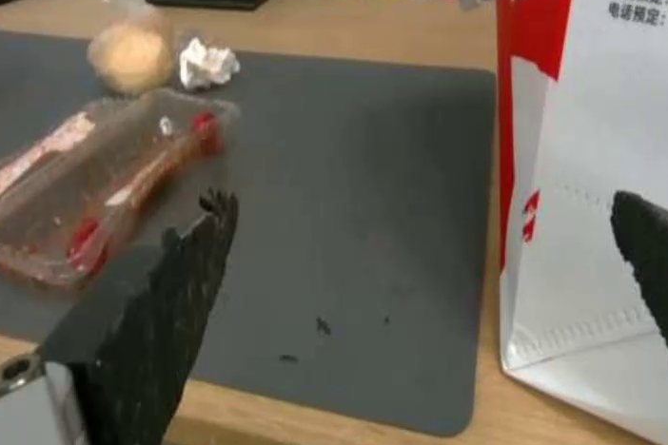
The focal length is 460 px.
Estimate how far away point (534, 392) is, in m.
0.26
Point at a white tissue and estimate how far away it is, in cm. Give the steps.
Position in the image: (206, 66)
Opposite edges: (179, 63), (238, 63)
Span in pixels = 238 - 179 = 59 px
True span: about 6.3 cm
Distance from the camera = focal length * true span / span in pixels = 460 * 6.3 / 59 = 49.1 cm
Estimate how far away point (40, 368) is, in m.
0.07
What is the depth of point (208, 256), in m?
0.10
